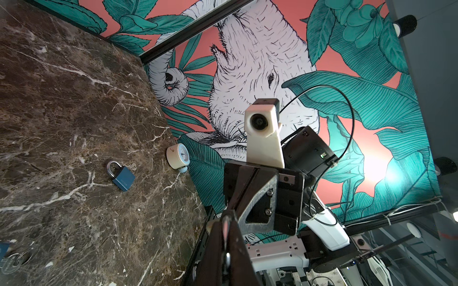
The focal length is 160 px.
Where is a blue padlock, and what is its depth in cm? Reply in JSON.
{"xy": [123, 179], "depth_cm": 37.5}
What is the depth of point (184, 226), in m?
0.551
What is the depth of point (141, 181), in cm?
44.5
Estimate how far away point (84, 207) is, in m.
0.294
